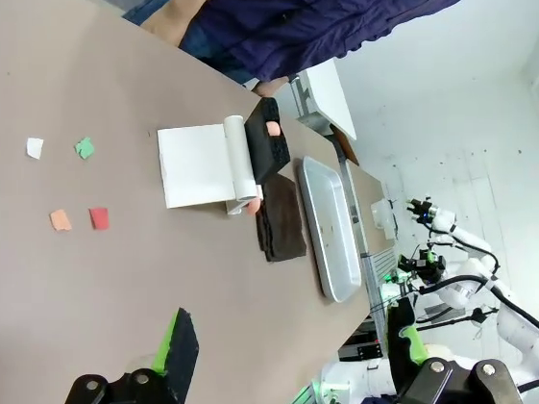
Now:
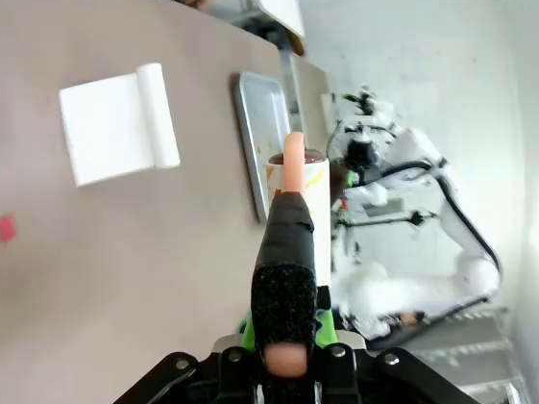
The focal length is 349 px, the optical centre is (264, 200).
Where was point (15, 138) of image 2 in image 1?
[119, 153]
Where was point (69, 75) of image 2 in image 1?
[165, 121]
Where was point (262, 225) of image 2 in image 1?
[326, 299]
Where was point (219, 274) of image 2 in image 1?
[286, 332]
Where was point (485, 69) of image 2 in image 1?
[530, 157]
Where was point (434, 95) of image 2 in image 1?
[485, 193]
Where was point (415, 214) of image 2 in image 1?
[477, 311]
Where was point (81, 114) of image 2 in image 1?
[174, 150]
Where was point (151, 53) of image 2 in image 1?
hidden
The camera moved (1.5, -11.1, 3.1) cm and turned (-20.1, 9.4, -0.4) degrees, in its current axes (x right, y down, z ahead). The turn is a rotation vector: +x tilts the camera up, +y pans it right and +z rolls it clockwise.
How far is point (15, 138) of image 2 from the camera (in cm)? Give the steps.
Same point in image 1: (119, 153)
Lens distortion: too large to triangulate
Depth by eye ≈ 25.7 cm
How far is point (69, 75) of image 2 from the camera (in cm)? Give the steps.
Same point in image 1: (165, 121)
Lens distortion: too large to triangulate
Depth by eye ≈ 31.9 cm
